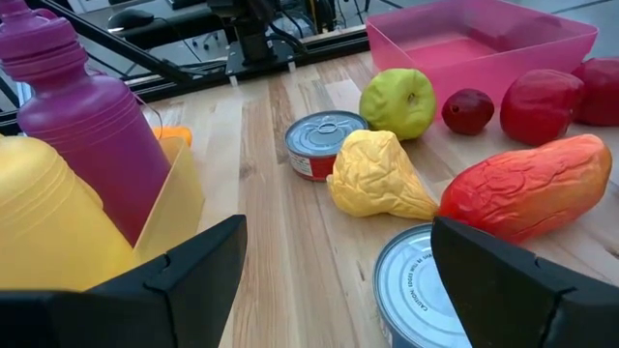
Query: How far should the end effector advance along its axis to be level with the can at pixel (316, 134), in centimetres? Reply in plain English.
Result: The remaining forward travel before the fingers are even with the can at pixel (316, 134) is 22.0 centimetres.
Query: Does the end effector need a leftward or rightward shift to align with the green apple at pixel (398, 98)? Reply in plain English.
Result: With respect to the fingers, the green apple at pixel (398, 98) is located on the right.
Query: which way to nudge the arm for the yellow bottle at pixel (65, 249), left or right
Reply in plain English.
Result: With respect to the fingers, the yellow bottle at pixel (65, 249) is located on the left.
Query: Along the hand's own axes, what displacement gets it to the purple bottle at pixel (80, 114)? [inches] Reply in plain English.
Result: The hand-frame displacement from the fingertips to the purple bottle at pixel (80, 114) is 6.2 inches to the left, 0.9 inches up and 4.1 inches forward.
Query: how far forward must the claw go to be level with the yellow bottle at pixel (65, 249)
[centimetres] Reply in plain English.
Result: Only counting the approach direction, the yellow bottle at pixel (65, 249) is forward of the fingertip plane by 4.2 centimetres.
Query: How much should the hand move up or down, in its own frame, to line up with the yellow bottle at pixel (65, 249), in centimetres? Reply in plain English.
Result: The up/down move of the end effector in its own frame that lines it up with the yellow bottle at pixel (65, 249) is 3.8 centimetres down.
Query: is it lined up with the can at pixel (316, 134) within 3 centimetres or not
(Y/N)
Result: Y
